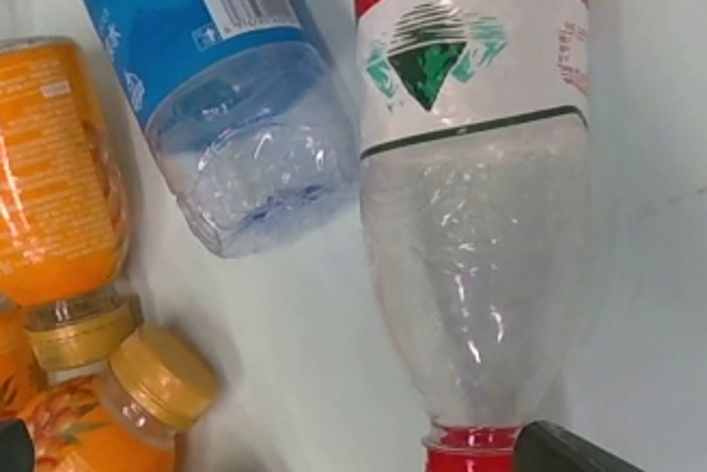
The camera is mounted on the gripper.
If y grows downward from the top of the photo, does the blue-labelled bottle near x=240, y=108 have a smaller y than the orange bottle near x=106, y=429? yes
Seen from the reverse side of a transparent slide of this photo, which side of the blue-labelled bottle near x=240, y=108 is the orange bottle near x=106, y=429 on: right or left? right
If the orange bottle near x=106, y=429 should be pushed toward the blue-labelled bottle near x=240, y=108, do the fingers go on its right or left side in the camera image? left
